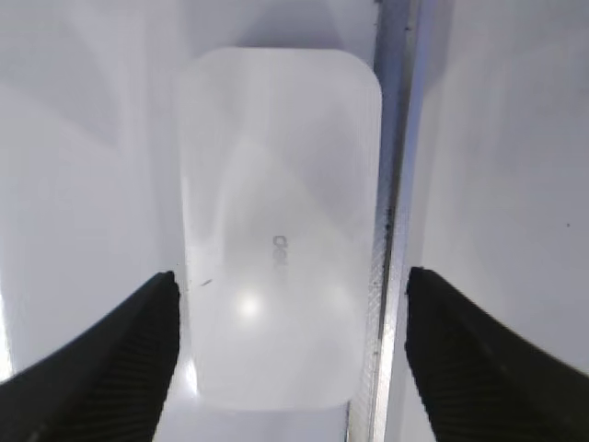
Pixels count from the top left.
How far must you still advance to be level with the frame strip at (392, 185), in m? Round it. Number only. 0.07
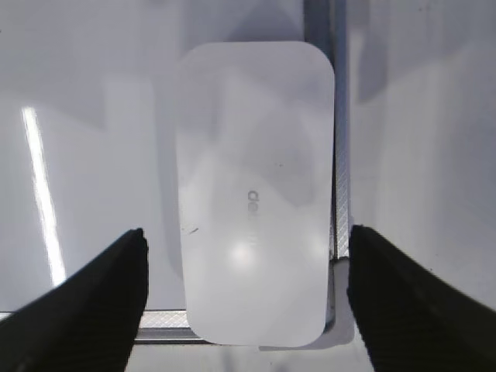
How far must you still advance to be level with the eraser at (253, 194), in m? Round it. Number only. 0.04
